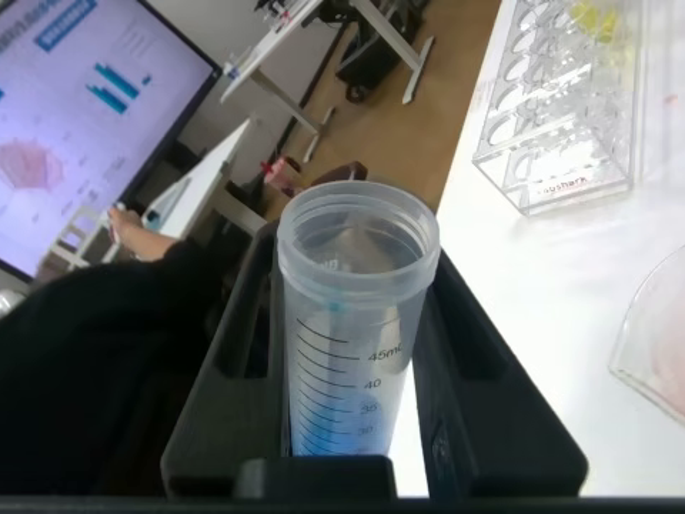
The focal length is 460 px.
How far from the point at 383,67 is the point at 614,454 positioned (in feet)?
9.700

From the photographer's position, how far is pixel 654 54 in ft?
1.261

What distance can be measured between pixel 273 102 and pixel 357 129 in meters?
1.361

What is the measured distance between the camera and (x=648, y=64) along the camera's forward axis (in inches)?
15.04

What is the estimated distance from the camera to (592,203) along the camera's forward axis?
344 millimetres

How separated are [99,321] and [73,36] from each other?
2823 mm

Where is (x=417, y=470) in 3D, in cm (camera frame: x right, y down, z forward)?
(5.0, 14.5, 31.7)

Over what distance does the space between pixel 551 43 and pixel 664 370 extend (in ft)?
1.058

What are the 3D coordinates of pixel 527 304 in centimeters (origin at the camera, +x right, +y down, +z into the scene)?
(12.8, 3.3, 33.4)

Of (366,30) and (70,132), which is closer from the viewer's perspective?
(70,132)

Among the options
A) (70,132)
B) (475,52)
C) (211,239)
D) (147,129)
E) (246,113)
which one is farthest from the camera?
(246,113)

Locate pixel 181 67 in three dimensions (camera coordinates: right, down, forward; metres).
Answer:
(-1.088, -1.281, 3.024)

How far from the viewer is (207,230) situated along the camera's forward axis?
3141 millimetres

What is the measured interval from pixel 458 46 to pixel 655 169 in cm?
240.3

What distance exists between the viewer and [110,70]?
108.58 inches

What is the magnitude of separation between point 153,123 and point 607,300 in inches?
119.02

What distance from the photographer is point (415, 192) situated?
6.336 feet

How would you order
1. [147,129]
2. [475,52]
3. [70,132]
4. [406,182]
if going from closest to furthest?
1. [406,182]
2. [475,52]
3. [70,132]
4. [147,129]

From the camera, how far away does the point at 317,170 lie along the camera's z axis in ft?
9.512

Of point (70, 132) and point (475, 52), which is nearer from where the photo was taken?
point (475, 52)

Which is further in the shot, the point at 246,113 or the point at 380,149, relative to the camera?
the point at 246,113

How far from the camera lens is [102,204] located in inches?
100.87

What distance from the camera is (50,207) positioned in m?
2.411
